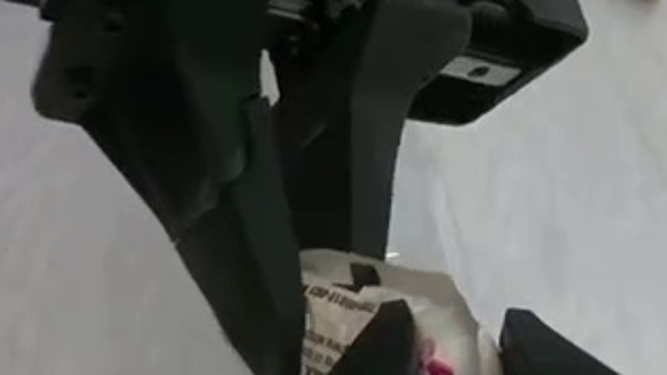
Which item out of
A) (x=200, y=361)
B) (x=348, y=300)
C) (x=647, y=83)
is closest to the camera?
(x=348, y=300)

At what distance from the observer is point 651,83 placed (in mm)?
352

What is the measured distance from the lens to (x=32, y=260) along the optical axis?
280 mm

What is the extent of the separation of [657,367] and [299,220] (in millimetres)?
155

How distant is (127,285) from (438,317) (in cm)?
19.0

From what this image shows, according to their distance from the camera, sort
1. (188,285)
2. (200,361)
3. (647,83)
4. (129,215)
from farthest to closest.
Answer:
(647,83), (129,215), (188,285), (200,361)

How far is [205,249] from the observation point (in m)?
0.133

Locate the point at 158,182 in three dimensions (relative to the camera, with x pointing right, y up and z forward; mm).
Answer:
(-34, 1, 141)

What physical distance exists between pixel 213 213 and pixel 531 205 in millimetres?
192

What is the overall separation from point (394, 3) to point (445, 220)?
151 millimetres

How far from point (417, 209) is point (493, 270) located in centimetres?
4.4

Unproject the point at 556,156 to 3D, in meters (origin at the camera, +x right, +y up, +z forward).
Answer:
(0.104, 0.014, 0.312)

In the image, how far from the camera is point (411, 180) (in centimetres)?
30.5

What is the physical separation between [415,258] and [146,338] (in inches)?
4.15

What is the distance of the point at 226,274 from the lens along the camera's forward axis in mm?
131

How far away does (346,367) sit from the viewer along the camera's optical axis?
0.084 metres

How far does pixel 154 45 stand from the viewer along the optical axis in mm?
131

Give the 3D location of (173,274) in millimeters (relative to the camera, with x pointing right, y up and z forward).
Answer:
(-61, -34, 272)

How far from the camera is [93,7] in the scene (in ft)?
0.435

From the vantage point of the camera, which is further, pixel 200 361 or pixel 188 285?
pixel 188 285

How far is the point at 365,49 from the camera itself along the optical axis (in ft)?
0.487

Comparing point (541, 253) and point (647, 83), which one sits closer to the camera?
point (541, 253)

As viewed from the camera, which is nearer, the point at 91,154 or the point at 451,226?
the point at 451,226
